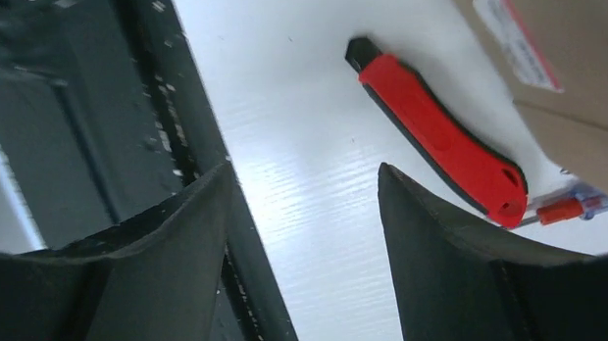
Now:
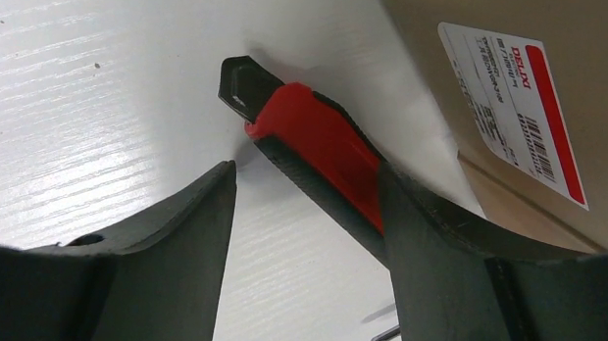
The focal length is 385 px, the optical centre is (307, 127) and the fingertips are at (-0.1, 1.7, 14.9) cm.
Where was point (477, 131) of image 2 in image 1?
[511, 69]
